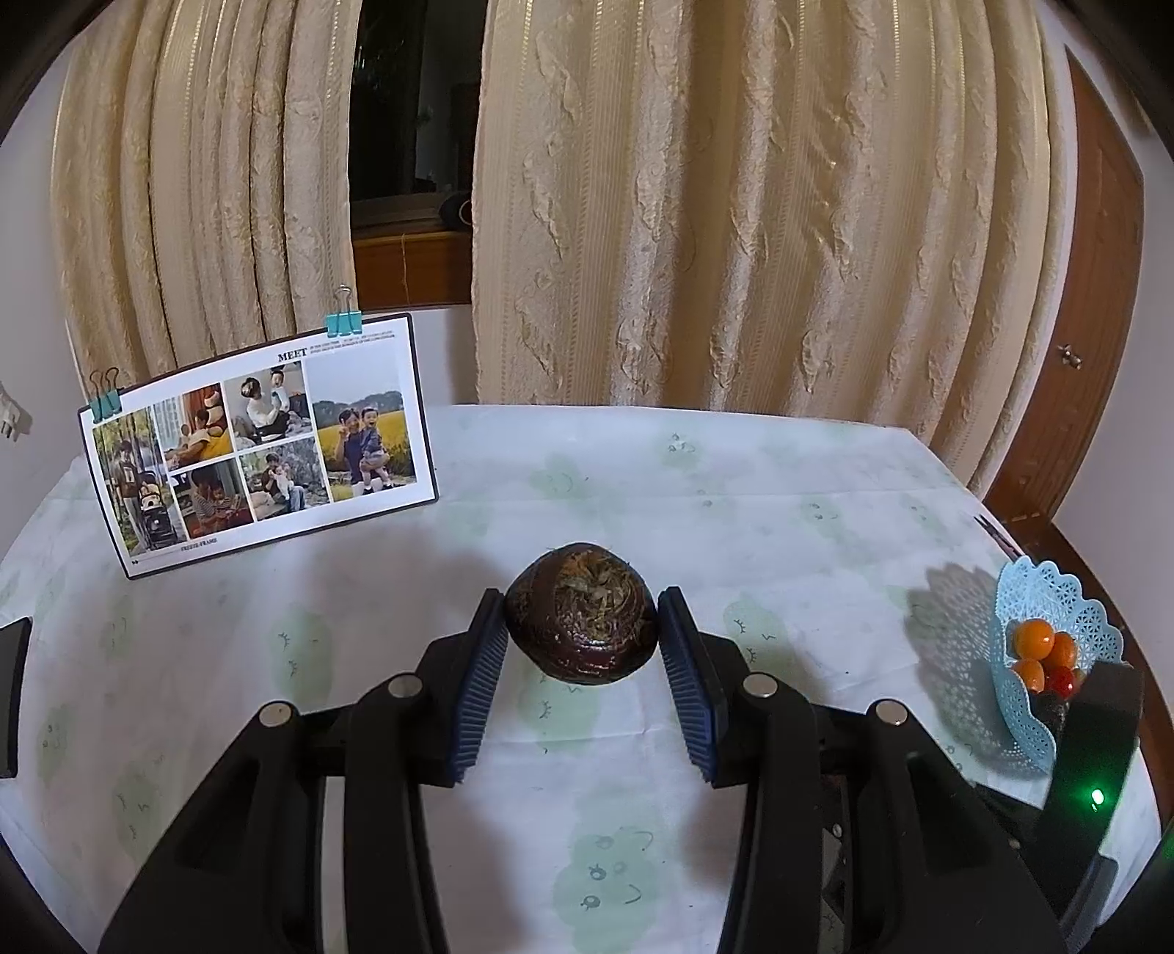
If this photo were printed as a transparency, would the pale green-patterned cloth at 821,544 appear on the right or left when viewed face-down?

left

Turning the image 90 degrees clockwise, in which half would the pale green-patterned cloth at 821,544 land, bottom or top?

bottom

